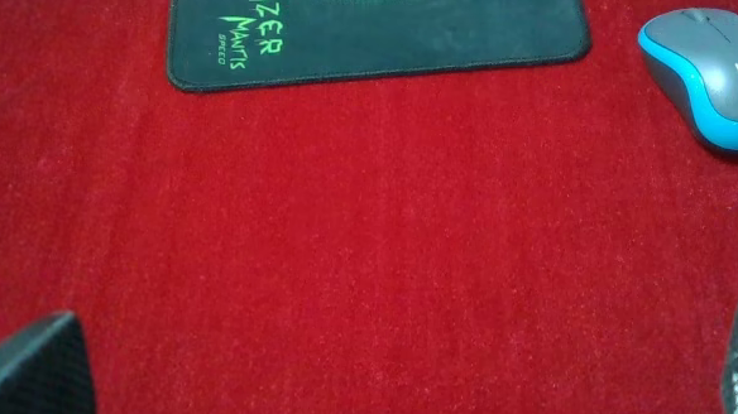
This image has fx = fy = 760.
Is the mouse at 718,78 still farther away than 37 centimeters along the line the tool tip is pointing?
No
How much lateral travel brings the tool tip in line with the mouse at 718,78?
My estimate is 166 millimeters to the right.
